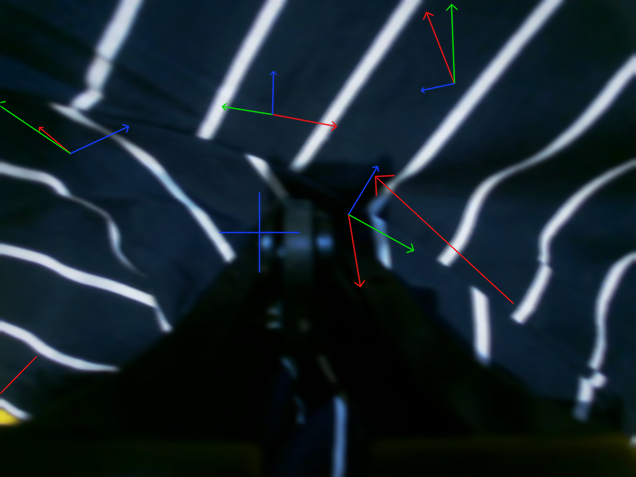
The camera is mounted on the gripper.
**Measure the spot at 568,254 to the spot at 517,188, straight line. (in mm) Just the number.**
31

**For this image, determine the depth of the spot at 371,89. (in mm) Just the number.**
105

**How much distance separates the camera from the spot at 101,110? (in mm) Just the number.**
103

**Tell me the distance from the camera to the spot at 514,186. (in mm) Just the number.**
115

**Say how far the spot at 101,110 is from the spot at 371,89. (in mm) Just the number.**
79

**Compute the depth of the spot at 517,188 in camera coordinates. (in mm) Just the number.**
115

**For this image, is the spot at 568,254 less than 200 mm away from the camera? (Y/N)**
Y.

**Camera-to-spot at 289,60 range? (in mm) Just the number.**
104

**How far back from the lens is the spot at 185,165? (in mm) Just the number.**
109

